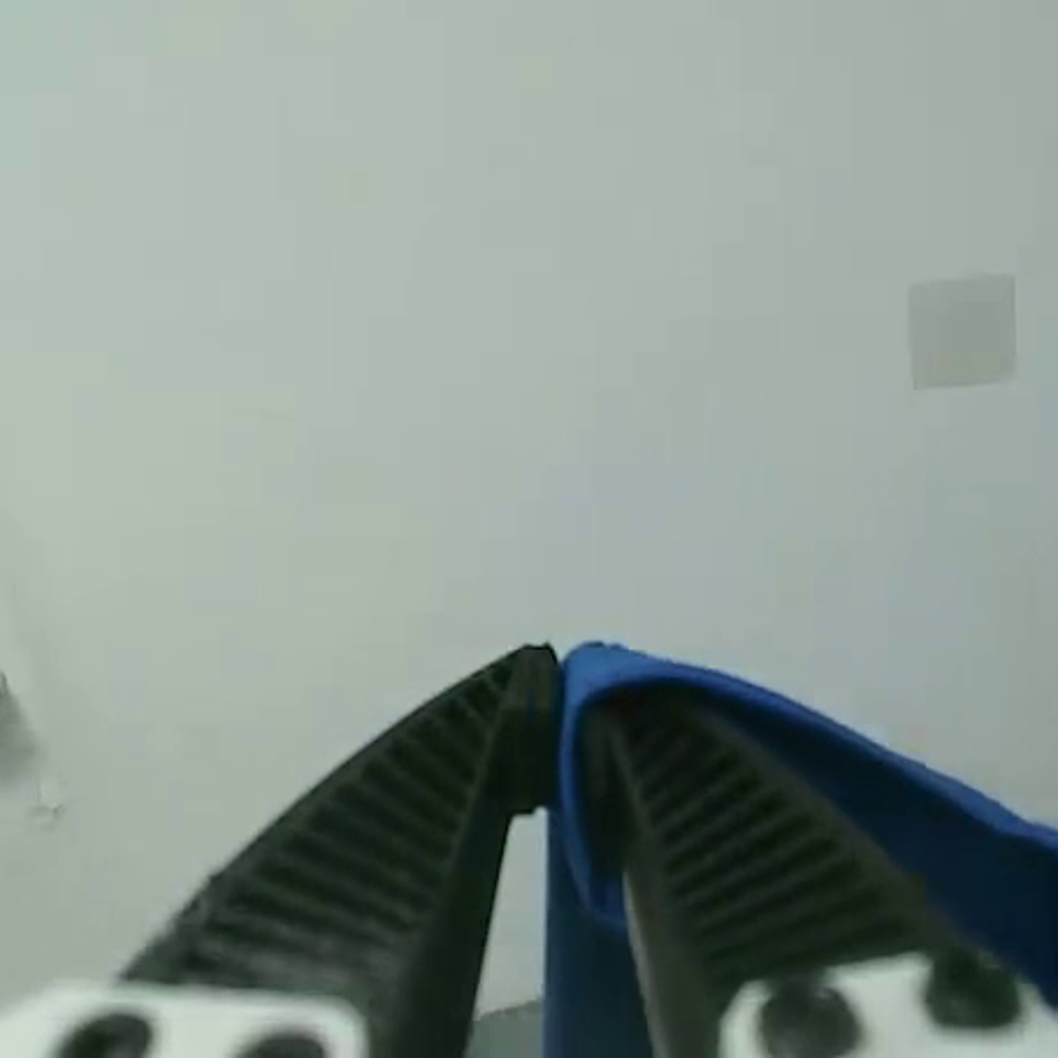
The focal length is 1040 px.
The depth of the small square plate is 56.2 cm.
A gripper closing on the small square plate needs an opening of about 5.8 cm.
